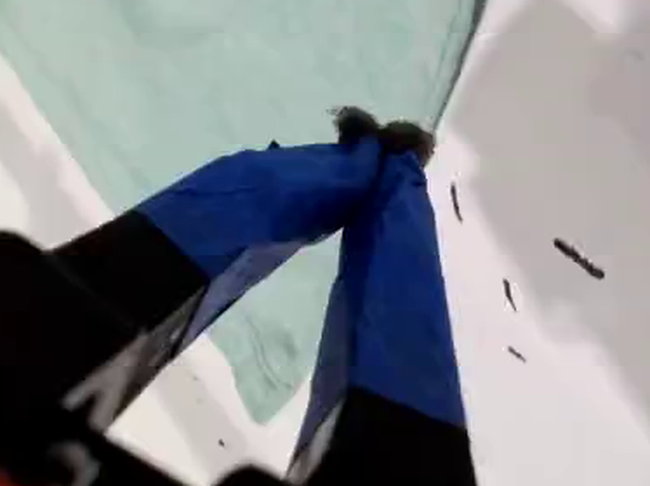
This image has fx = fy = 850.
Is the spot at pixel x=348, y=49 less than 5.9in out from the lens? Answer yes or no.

No.

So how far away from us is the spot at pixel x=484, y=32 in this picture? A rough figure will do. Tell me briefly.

9in, roughly.

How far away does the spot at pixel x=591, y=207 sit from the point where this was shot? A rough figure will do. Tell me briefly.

The spot at pixel x=591, y=207 sits about 8in away.

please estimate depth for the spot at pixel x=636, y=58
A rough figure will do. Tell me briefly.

Maybe 8in.

